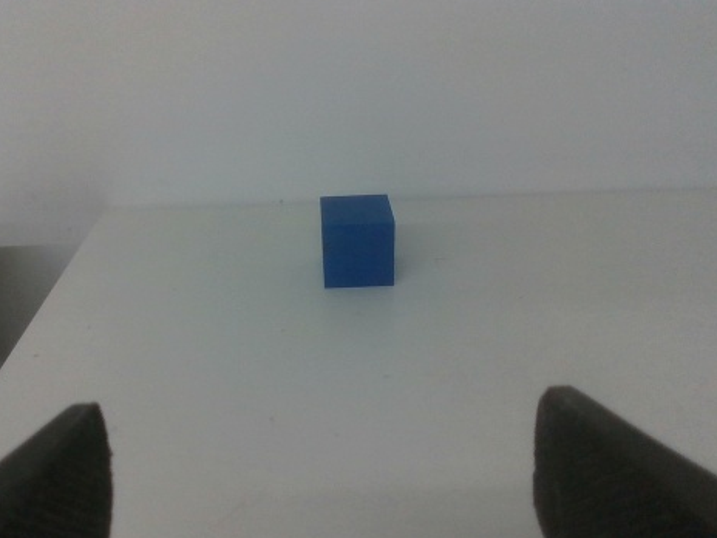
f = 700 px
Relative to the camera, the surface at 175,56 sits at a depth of 583 millimeters.
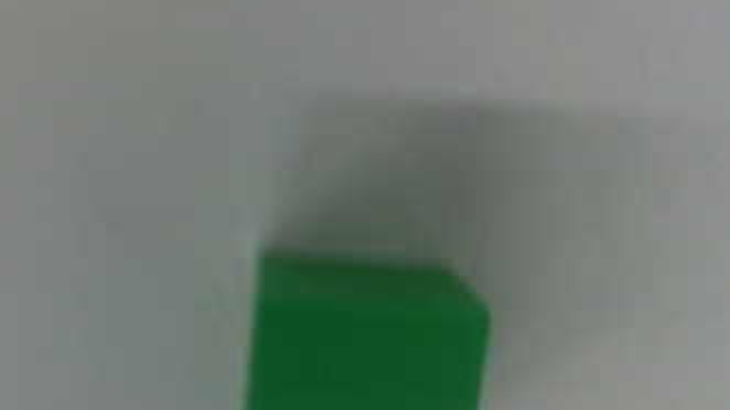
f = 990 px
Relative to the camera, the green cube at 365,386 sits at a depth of 196 millimeters.
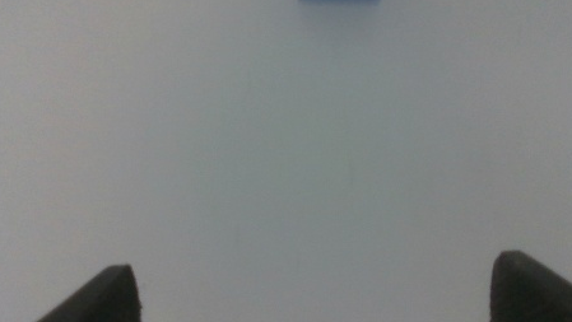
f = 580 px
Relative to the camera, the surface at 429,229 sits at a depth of 322 millimeters.
